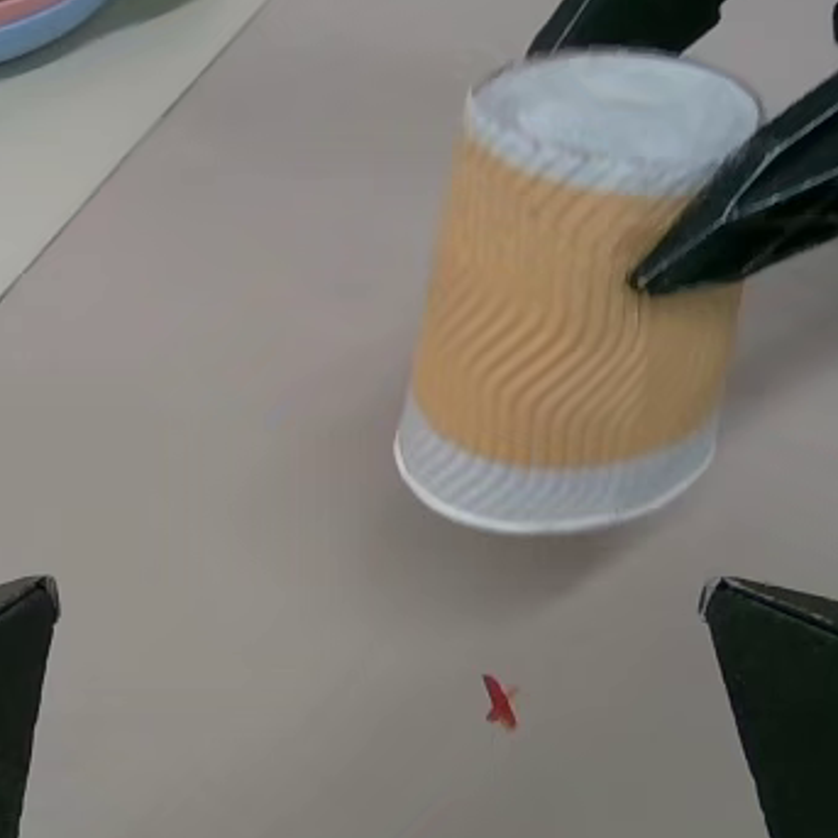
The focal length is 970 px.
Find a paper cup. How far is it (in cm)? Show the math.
Position in the image: (565, 389)
Edges: (539, 532), (628, 51)
Size in pixels = √((628 − 539)² + (532 − 51)²) = 489 px
Real size ≈ 10.3 cm
Distance from the camera = focal length × real size / size in pixels = 970 × 10.3 / 489 = 20.4 cm
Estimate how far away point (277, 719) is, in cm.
25.1
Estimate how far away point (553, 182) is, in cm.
17.7
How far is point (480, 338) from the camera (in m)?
0.206
